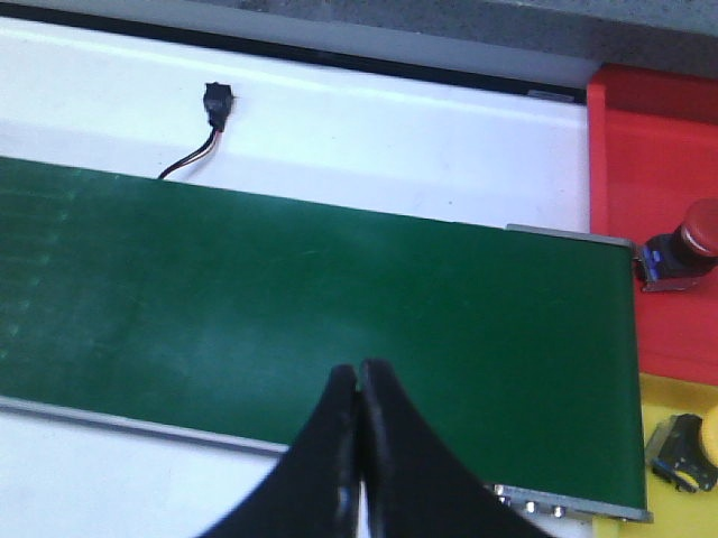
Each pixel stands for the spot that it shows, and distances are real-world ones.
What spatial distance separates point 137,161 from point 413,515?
425 millimetres

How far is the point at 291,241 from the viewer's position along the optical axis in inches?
13.07

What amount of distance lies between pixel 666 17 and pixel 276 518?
0.436 meters

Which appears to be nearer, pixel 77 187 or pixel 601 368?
pixel 601 368

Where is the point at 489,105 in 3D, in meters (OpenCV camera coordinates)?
(0.113, -0.126, 0.467)

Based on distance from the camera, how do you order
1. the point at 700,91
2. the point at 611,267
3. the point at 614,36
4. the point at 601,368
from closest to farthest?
1. the point at 601,368
2. the point at 611,267
3. the point at 614,36
4. the point at 700,91

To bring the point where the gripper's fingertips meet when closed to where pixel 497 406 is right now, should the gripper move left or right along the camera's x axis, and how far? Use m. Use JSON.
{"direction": "right", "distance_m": 0.072}

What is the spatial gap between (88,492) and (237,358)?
134 mm

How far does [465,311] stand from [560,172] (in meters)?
0.188

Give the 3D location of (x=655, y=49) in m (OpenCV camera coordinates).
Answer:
(0.214, -0.147, 0.397)

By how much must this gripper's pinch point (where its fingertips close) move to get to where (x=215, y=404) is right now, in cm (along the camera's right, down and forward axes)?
(-7.6, 4.6, 17.4)

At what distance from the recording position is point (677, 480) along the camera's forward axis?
32.1 cm

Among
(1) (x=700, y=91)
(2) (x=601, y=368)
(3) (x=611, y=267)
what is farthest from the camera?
(1) (x=700, y=91)

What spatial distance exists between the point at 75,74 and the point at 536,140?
390 mm

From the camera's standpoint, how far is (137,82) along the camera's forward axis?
470mm

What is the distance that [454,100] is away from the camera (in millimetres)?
469

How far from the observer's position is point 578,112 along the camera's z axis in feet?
1.531

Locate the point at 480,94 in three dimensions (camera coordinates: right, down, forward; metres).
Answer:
(0.106, -0.137, 0.472)

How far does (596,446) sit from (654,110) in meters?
0.302

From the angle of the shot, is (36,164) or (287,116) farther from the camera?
(287,116)

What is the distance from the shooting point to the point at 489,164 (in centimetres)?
44.3

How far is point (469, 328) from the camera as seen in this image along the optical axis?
0.311m

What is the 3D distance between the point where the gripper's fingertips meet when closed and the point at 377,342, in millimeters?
192

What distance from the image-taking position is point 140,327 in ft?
1.008

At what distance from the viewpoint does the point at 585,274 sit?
0.327 meters

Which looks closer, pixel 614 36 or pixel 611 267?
pixel 611 267

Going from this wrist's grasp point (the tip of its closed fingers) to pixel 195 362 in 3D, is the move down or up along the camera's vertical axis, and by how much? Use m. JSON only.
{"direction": "down", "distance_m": 0.026}
